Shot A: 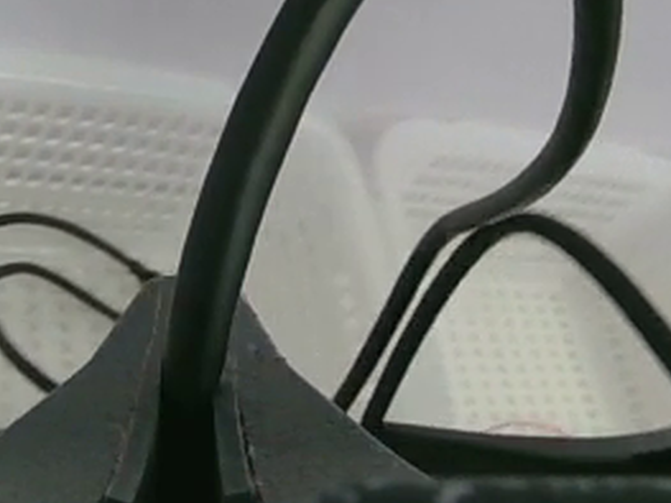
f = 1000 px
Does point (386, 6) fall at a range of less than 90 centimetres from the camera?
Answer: yes
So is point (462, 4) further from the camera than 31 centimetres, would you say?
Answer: yes
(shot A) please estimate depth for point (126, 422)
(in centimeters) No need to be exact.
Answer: ~9 centimetres
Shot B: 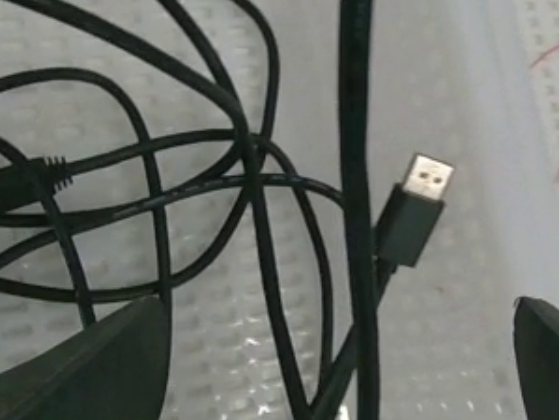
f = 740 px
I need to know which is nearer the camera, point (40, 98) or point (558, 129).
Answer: point (40, 98)
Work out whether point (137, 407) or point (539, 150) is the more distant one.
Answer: point (539, 150)
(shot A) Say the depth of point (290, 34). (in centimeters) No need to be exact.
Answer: ~11 centimetres
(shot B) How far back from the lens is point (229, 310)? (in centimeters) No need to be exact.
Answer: ~31 centimetres
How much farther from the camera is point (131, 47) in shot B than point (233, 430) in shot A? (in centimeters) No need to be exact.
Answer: 21 centimetres
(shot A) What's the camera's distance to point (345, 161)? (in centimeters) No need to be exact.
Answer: ~47 centimetres
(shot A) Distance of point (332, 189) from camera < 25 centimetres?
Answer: no
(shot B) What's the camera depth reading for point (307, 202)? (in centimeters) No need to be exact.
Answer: ~32 centimetres
